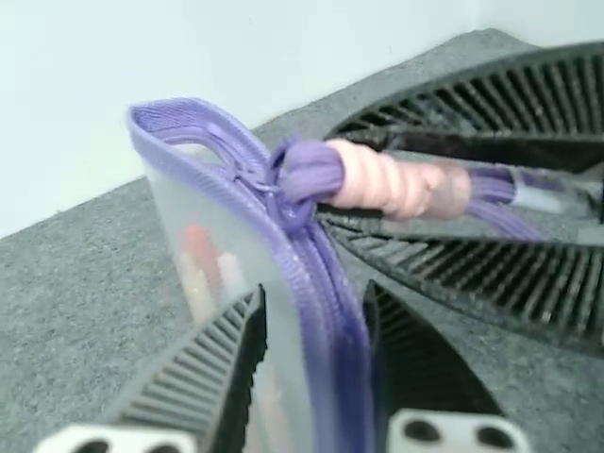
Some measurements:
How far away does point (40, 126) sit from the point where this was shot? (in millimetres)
433 millimetres

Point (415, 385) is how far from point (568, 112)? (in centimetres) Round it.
7 centimetres

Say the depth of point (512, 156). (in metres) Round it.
0.10 metres

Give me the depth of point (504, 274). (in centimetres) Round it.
9 centimetres

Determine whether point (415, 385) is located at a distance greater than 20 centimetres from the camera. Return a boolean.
False

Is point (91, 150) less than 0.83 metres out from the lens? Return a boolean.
True

